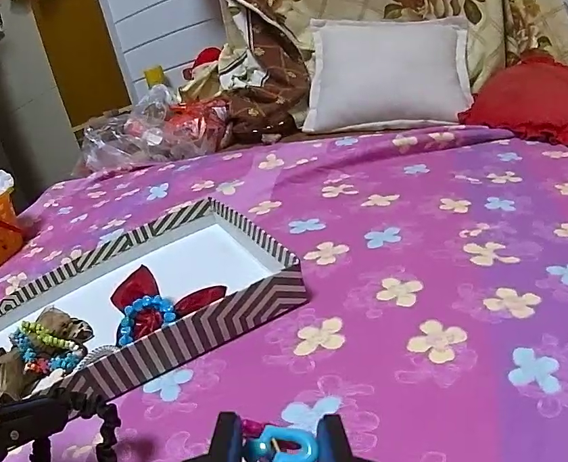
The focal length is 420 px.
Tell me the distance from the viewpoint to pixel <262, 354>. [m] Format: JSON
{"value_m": 0.286}
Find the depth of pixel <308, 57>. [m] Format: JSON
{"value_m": 1.094}
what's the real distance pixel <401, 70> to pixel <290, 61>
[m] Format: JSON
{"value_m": 0.301}
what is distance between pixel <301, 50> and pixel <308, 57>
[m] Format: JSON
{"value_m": 0.026}
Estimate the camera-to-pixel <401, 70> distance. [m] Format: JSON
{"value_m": 0.940}
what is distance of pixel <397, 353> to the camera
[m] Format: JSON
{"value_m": 0.259}
